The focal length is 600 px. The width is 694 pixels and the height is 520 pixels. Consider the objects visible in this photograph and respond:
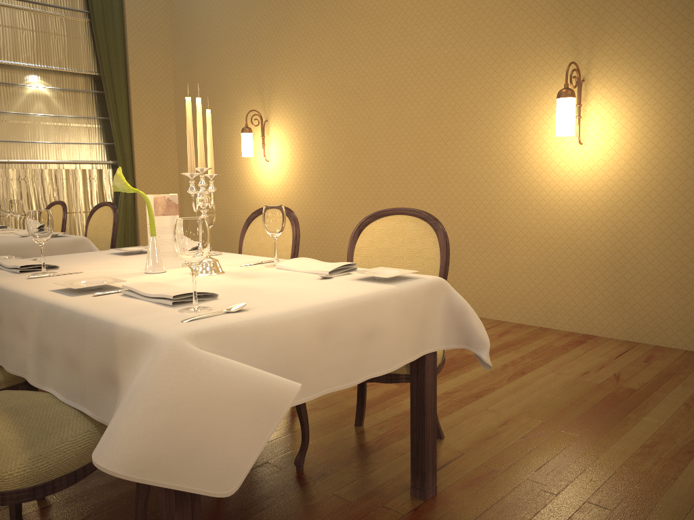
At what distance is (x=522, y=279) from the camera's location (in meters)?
4.38

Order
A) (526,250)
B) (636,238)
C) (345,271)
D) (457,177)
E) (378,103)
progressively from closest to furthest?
1. (345,271)
2. (636,238)
3. (526,250)
4. (457,177)
5. (378,103)

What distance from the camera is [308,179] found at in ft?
19.1

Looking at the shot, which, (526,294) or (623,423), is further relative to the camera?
(526,294)

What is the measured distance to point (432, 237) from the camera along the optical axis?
241 cm

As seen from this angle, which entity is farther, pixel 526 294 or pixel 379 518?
pixel 526 294

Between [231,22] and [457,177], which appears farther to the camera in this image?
[231,22]

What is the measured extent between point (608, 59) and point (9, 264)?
356cm

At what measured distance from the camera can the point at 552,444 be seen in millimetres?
2416

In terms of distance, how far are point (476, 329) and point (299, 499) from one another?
828 millimetres

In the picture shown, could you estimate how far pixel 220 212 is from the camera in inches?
270

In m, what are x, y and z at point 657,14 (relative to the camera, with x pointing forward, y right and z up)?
(3.59, 1.86, 1.47)

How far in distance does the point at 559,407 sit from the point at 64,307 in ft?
7.19

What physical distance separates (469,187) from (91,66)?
179 inches

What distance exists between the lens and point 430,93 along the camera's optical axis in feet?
15.6

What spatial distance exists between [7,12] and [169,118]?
1907 millimetres

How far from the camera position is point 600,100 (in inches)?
152

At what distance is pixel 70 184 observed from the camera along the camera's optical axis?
21.7 ft

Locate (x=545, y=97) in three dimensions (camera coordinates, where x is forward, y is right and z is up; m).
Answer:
(4.12, 1.36, 1.12)

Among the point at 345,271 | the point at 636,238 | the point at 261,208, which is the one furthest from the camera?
the point at 636,238

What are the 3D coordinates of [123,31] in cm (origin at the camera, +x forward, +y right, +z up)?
(677, -252, 258)

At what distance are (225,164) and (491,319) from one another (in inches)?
141

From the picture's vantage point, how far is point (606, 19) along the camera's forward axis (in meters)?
3.79
